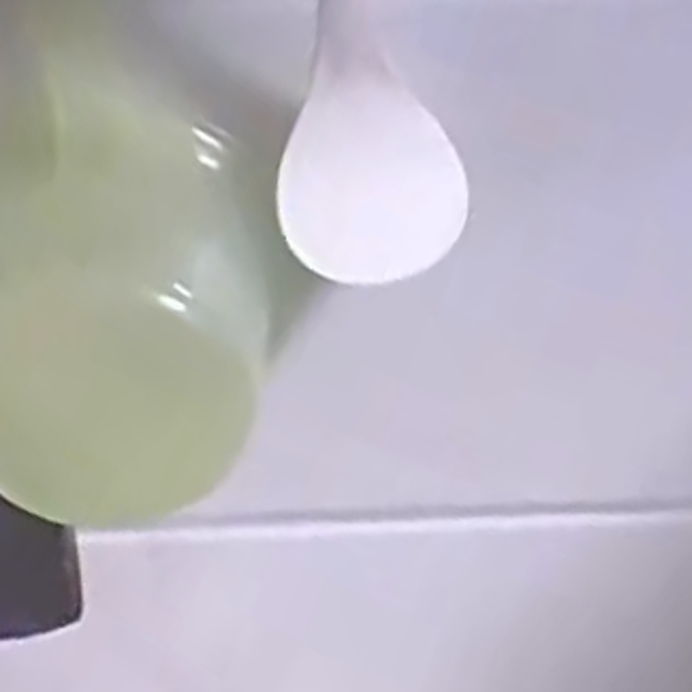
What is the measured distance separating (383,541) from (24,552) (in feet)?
0.570

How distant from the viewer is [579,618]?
64.8cm

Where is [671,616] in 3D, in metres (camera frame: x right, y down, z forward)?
(0.167, 0.140, 0.658)

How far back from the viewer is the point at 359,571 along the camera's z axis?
2.027 feet

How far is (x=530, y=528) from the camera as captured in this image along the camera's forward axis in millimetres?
597

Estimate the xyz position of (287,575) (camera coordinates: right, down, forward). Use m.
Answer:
(-0.029, 0.113, 0.621)

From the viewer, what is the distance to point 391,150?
0.493m

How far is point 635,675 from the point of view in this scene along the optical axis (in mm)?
680

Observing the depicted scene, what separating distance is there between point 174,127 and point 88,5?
5.5 cm

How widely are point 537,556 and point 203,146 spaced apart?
260 mm

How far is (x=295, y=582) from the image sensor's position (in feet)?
2.043

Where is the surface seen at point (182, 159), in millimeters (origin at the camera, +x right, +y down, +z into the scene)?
(-60, -68, 475)

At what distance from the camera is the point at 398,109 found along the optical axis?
48.0 centimetres

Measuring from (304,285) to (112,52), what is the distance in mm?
113

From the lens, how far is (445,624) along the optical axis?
2.096ft

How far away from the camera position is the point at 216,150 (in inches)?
19.23

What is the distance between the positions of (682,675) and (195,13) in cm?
43.3
